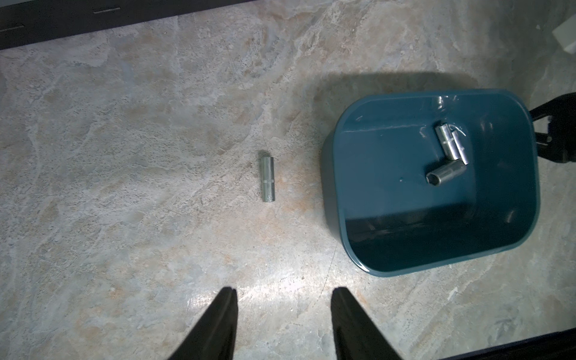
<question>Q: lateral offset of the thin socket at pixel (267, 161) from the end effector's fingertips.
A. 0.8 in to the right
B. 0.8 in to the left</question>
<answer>B.</answer>
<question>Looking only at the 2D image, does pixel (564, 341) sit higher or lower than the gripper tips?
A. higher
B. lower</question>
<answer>B.</answer>
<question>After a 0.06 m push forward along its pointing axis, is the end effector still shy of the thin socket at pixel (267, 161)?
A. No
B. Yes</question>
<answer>B.</answer>
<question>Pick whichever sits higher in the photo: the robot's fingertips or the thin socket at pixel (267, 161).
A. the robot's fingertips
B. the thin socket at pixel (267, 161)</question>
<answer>B.</answer>
